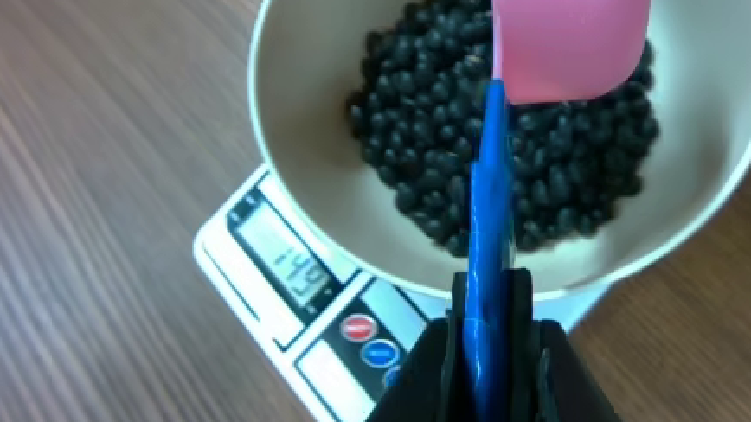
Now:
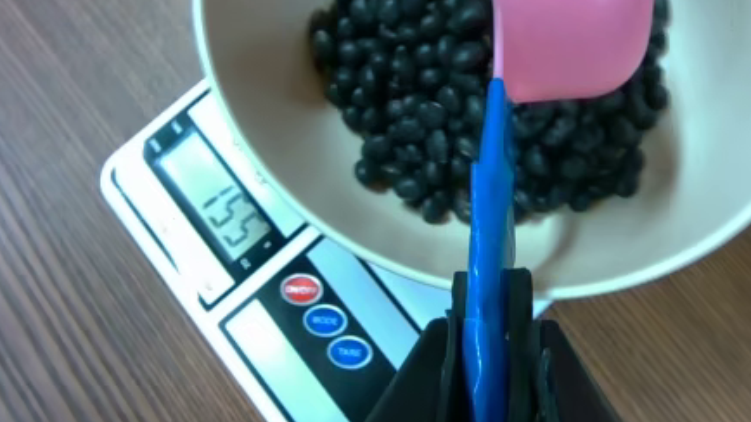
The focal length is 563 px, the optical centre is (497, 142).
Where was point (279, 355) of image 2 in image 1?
[344, 387]
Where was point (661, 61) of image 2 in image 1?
[649, 95]
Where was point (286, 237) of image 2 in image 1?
[343, 284]
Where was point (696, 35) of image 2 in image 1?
[678, 71]
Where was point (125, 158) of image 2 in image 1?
[212, 229]
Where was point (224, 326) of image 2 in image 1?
[297, 364]
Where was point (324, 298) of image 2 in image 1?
[378, 334]
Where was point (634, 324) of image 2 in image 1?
[662, 340]
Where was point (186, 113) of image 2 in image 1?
[256, 187]
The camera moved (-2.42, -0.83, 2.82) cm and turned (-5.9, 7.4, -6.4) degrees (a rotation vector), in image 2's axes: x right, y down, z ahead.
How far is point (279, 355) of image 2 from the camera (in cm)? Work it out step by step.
Match in image 1: (344, 387)
Lens distortion: small
Without the rotation = (344, 387) rotated by (5.9, -7.4, 6.4) degrees = (246, 308)
Parallax in y = 308 - 355 = -47 px
Pixels from centre = 308 - 142 = 166 px
Depth = (focal length * move down - pixels from centre * move ahead) / parallax = (563 * (-0.83) - 166 * 2.82) / (-47) = (-467.29 - 468.12) / (-47) = -935.41 / (-47) = 19.9 cm
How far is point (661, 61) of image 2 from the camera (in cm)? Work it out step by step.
Match in image 1: (649, 95)
Lens distortion: small
Without the rotation = (649, 95) rotated by (5.9, -7.4, 6.4) degrees = (582, 51)
Parallax in x = 582 - 661 = -79 px
Pixels from centre = 582 - 497 = 85 px
Depth = (focal length * move right - pixels from centre * move ahead) / parallax = (563 * (-2.42) - 85 * 2.82) / (-79) = (-1362.46 - 239.7) / (-79) = -1602.16 / (-79) = 20.3 cm
